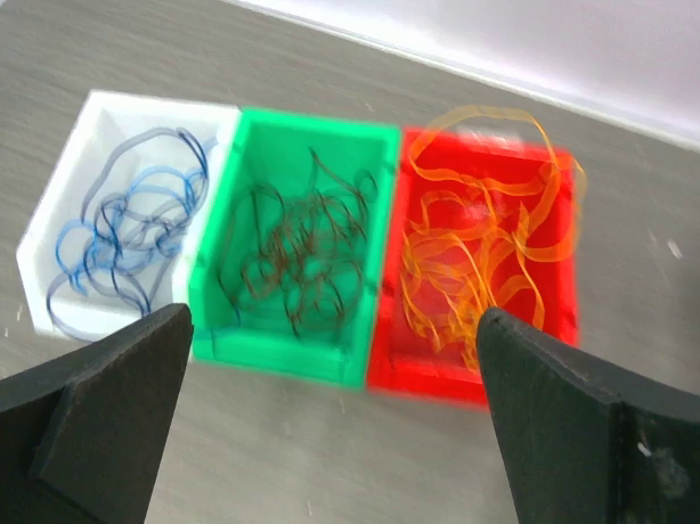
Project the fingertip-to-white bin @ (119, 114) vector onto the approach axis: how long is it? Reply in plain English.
Along the gripper's pointing direction, the white bin lies ahead of the fingertips by 0.246 meters.
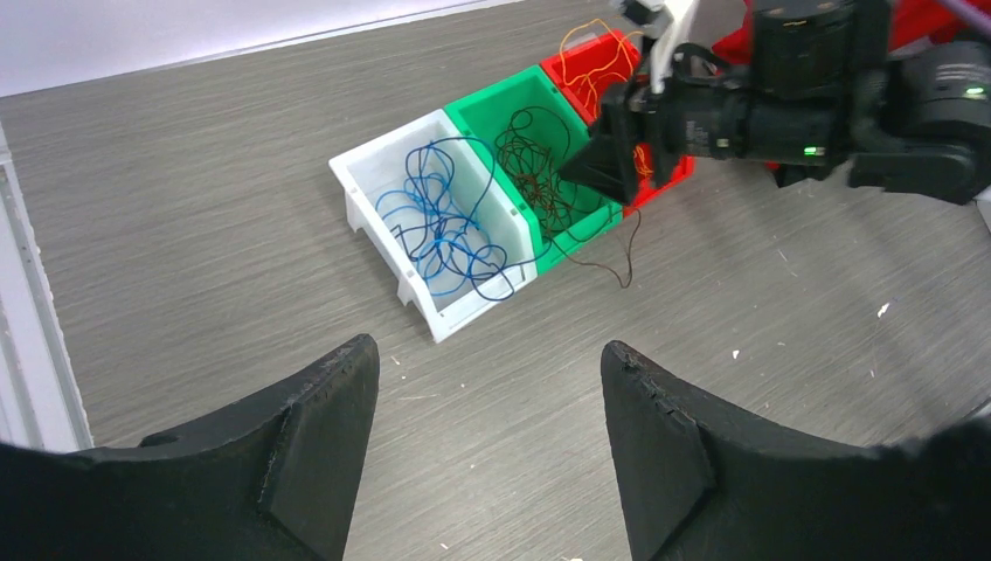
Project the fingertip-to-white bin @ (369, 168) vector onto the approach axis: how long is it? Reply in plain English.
Along the gripper's pointing direction, the white bin @ (369, 168) lies ahead of the fingertips by 0.297 meters.
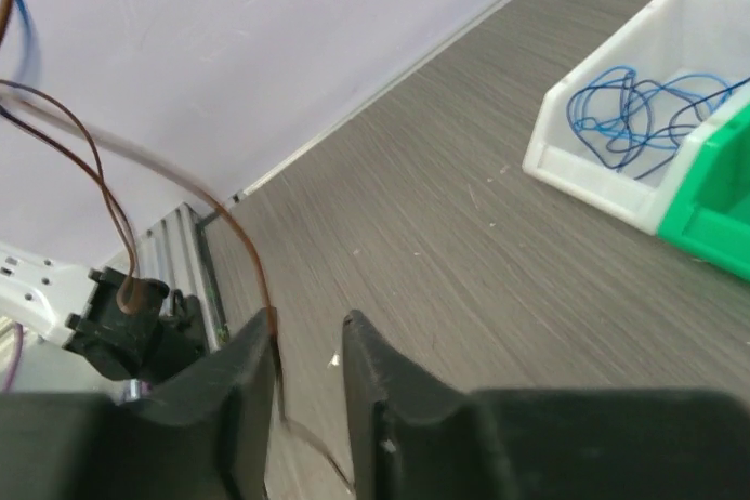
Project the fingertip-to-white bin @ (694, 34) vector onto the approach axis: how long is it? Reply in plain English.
Along the gripper's pointing direction, the white bin lies ahead of the fingertips by 0.303 meters.
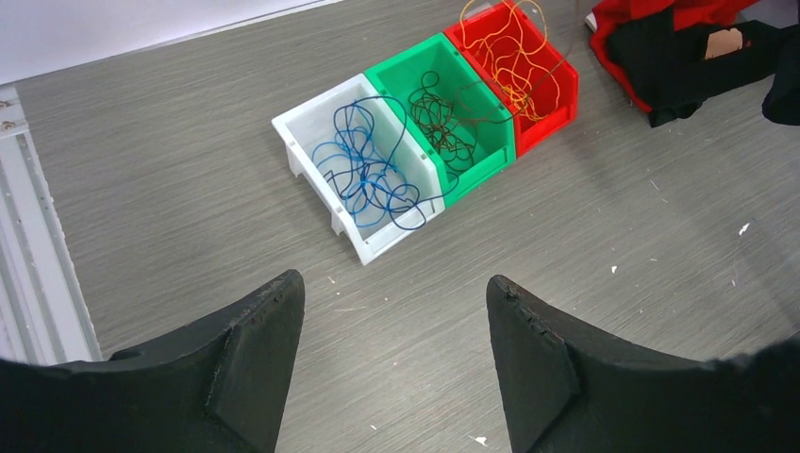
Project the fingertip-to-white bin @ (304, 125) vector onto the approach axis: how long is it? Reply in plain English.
Along the gripper's pointing direction, the white bin lies ahead of the fingertips by 0.302 meters.
